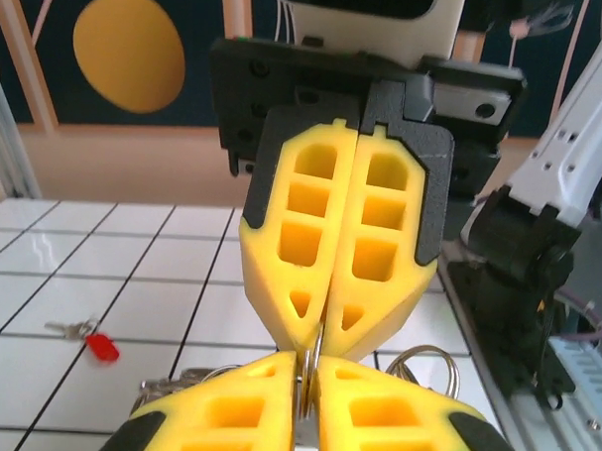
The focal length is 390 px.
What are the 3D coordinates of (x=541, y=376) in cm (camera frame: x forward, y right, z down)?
(36.4, 22.6, 14.2)

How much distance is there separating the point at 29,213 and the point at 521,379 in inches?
28.25

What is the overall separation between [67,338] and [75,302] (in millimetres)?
57

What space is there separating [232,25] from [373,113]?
0.572 m

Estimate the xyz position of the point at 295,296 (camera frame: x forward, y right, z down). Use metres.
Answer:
(0.094, -0.001, 0.017)

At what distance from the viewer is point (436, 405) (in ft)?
0.217

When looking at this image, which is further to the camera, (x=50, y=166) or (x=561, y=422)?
(x=50, y=166)

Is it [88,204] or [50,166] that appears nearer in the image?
[88,204]

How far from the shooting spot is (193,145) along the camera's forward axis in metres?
0.692

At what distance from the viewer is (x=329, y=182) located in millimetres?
103

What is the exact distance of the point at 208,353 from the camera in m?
0.399

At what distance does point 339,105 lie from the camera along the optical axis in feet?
0.374

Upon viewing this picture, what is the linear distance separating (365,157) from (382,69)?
0.108 feet

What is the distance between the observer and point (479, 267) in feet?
1.697

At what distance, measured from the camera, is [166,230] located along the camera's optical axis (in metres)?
0.596

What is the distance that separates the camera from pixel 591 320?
43.8 centimetres

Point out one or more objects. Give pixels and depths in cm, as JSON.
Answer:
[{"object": "red-headed key", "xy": [97, 344], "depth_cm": 39.5}]

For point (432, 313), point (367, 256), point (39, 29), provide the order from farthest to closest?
point (39, 29) → point (432, 313) → point (367, 256)
